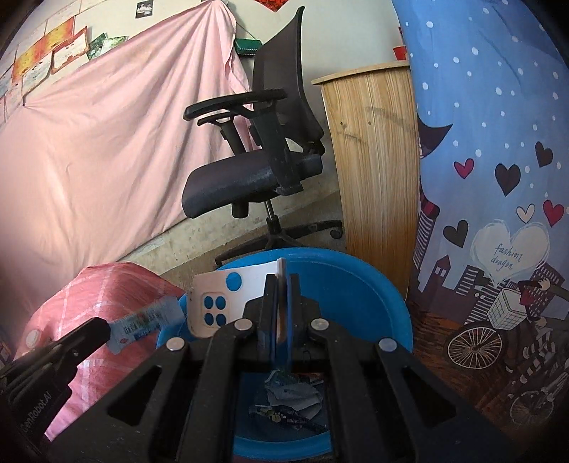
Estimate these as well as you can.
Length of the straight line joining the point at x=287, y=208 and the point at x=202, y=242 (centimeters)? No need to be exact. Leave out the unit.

58

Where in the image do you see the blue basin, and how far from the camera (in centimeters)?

x=355, y=284, 26 centimeters

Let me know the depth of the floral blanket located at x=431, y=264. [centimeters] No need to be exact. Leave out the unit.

not in view

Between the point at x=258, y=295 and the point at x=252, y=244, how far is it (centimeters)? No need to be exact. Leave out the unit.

83

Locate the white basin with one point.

white basin not visible

